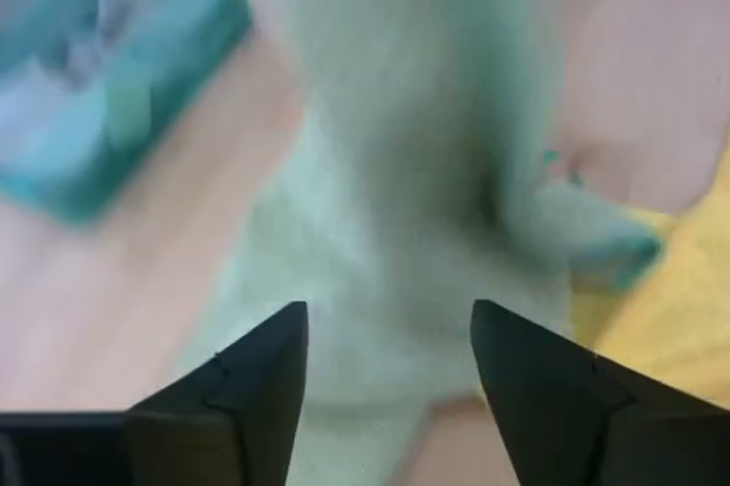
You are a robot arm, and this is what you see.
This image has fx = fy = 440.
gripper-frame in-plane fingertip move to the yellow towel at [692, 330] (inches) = 4.2 right, then 0.9 down
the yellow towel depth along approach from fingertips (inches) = 1.4
